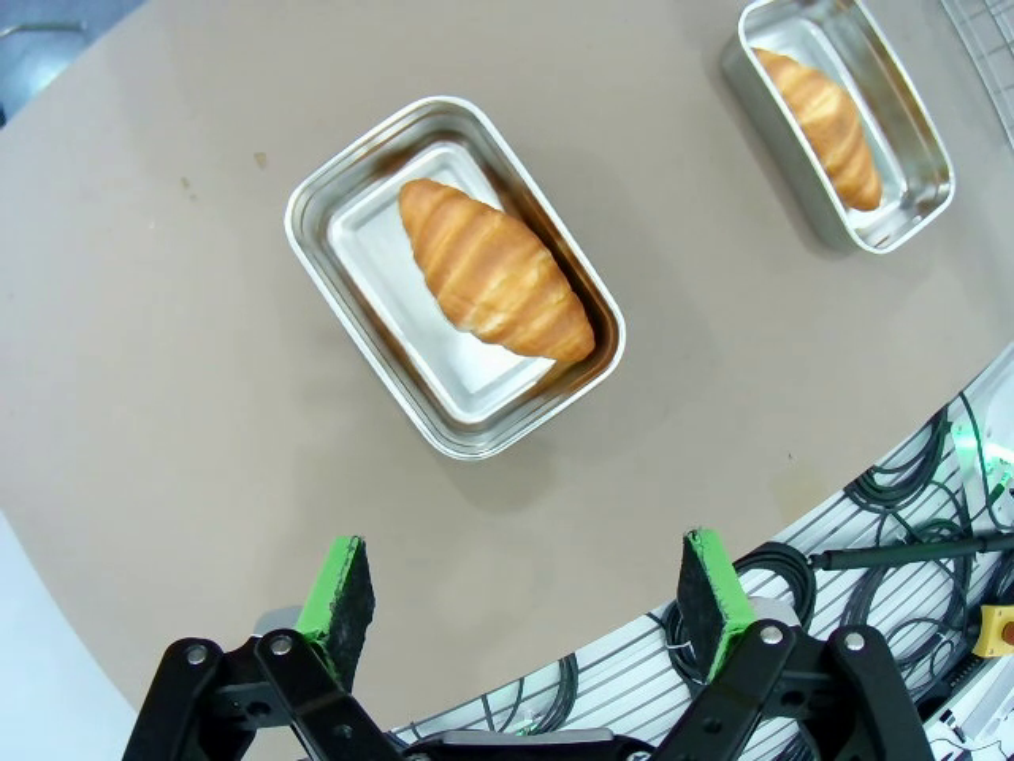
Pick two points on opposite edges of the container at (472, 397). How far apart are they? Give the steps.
Actual size ≈ 19.2 cm
Opposite edges: (359, 140), (552, 415)
Apparent size = √((552 − 359)² + (415 − 140)²) = 336 px
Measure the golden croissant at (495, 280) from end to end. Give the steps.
Actual size ≈ 12.0 cm
Opposite edges: (435, 183), (541, 355)
Apparent size = √((541 − 435)² + (355 − 183)²) = 202 px
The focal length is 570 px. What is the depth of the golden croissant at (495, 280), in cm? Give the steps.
Distance = focal length × actual size ÷ apparent size = 570 × 12.0 ÷ 202 = 33.9 cm
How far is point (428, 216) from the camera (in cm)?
31.8
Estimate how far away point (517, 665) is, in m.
0.40
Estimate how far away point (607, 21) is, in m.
0.34
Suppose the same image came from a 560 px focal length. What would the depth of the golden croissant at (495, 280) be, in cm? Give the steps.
Distance = focal length × actual size ÷ apparent size = 560 × 12.0 ÷ 202 = 33.3 cm
